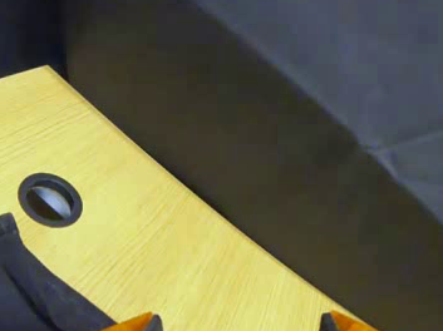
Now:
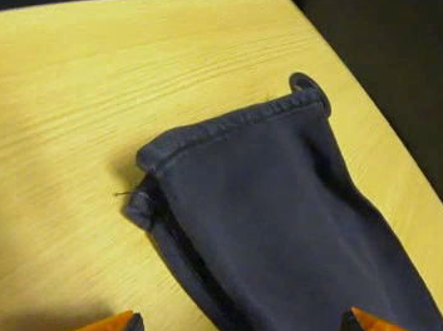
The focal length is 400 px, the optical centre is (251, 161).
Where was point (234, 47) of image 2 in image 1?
out of view
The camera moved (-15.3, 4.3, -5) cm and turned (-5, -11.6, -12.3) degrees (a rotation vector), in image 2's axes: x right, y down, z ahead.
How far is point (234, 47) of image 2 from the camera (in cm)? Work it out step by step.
In image 1: out of view, so can't triangulate
Depth by eye ≈ 32.8 cm
